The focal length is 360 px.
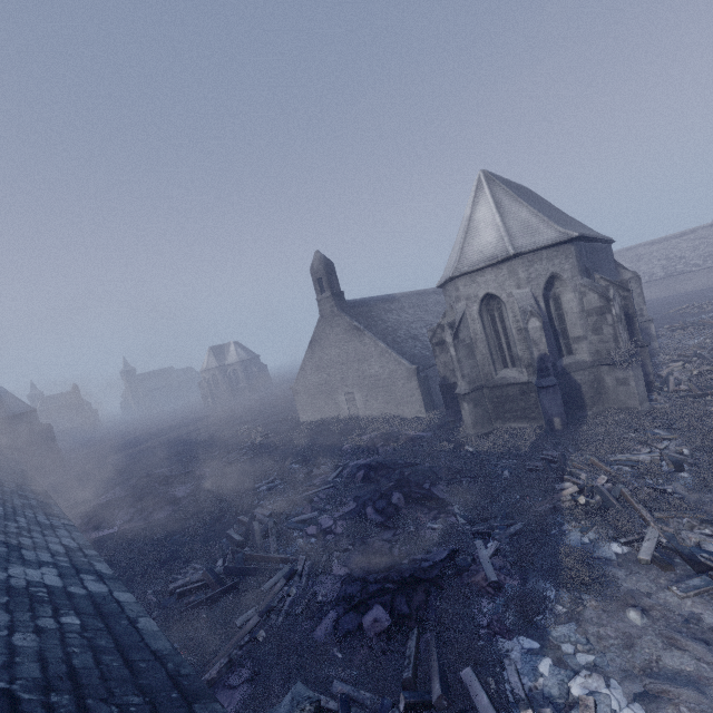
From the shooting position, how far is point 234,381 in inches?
2945

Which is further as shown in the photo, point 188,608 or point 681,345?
point 681,345

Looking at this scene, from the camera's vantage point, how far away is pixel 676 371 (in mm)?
17203

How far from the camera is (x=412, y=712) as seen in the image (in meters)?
5.29

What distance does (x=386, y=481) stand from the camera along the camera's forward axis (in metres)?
13.0

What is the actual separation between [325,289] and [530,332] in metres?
16.6

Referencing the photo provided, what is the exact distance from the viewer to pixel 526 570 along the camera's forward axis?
793 cm

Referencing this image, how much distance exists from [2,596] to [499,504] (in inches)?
417

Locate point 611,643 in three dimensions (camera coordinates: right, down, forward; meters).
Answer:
(4.20, 4.73, 5.88)

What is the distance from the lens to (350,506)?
1250 centimetres

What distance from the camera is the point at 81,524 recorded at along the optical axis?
18734mm

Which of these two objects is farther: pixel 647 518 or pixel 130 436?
pixel 130 436

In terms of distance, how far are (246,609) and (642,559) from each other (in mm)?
8721

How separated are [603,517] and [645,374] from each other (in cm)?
1095

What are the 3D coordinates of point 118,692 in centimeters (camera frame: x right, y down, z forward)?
(-214, 302, 320)

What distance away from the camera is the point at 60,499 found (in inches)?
1051

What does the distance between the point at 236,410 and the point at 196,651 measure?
48653 mm

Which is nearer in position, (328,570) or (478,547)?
(478,547)

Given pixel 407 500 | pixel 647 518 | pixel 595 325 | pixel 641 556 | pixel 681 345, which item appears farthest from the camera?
pixel 681 345

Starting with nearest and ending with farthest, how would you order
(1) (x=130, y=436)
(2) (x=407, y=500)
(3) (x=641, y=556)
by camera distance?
(3) (x=641, y=556)
(2) (x=407, y=500)
(1) (x=130, y=436)

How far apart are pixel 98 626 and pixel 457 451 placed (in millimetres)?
12775

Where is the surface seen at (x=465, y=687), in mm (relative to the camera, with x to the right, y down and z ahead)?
(1666, 5084, 5469)

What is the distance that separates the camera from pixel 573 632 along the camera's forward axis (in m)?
6.21
